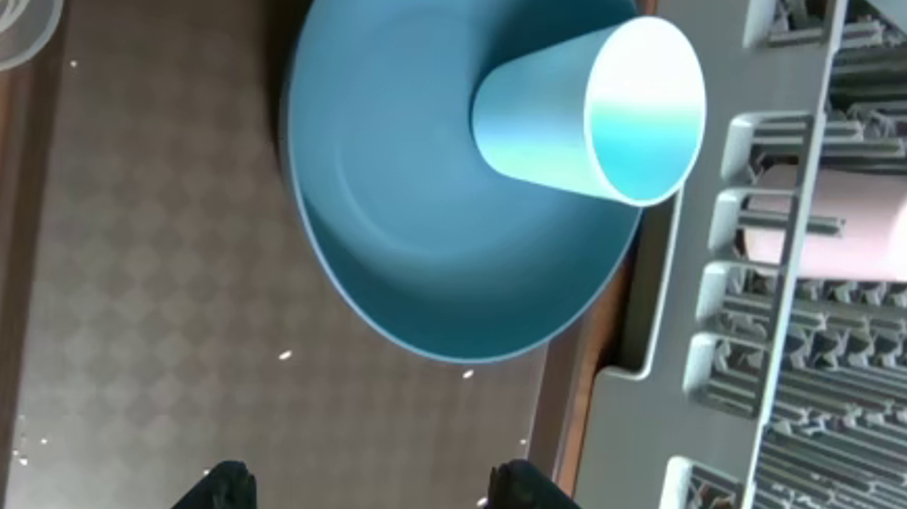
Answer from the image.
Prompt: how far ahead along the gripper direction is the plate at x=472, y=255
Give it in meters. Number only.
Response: 0.240

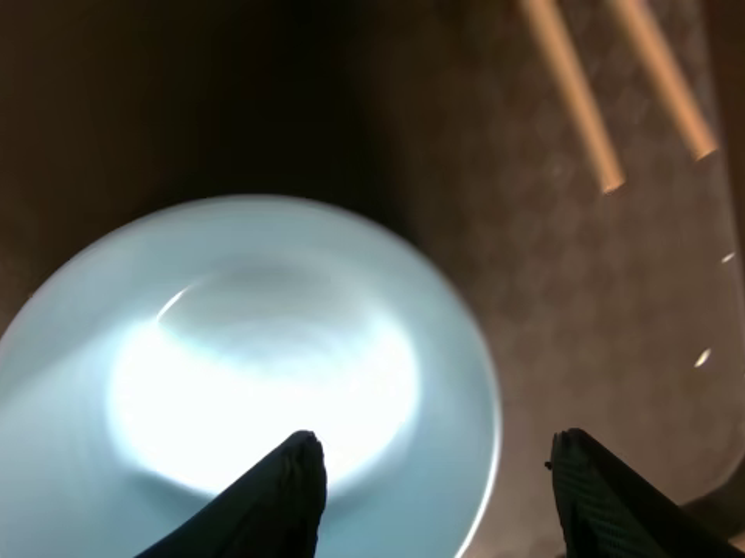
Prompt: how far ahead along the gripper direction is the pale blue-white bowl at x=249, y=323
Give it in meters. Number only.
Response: 0.066

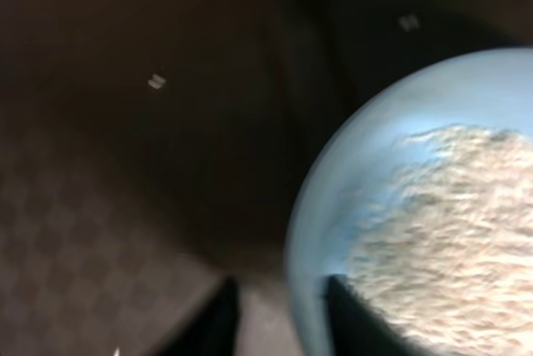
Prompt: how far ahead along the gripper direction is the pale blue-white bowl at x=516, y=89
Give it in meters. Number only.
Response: 0.047

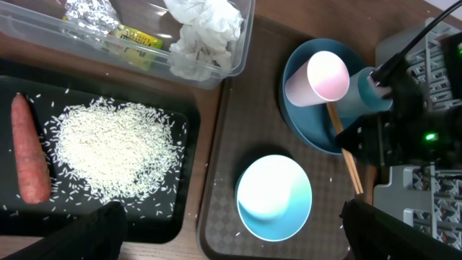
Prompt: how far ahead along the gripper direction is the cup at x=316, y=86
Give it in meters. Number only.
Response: 0.285

